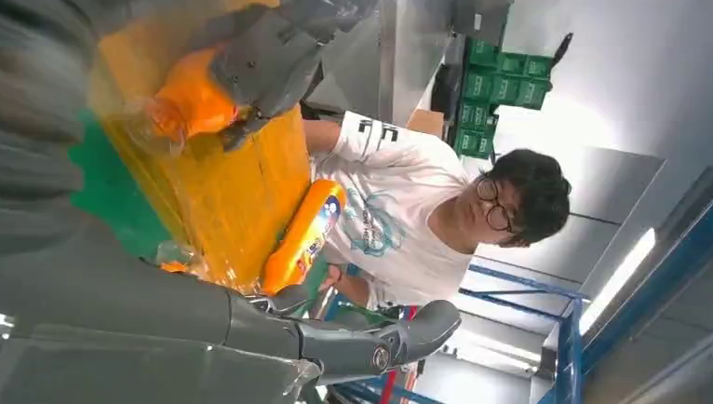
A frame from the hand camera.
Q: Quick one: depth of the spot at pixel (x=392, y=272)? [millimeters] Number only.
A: 986
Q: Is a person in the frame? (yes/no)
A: yes
